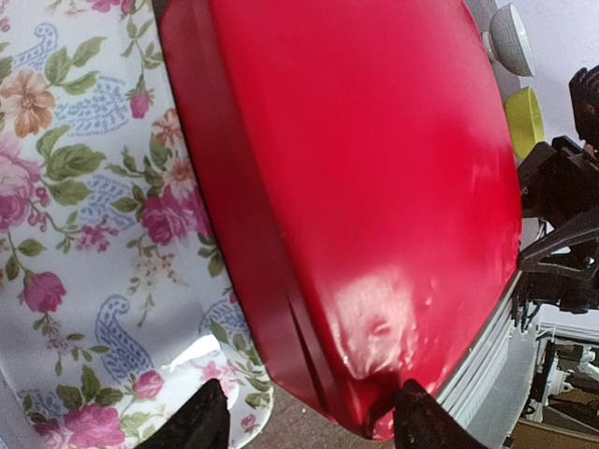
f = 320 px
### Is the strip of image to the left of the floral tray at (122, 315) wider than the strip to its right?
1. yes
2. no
2

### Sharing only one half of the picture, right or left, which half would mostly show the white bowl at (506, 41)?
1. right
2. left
1

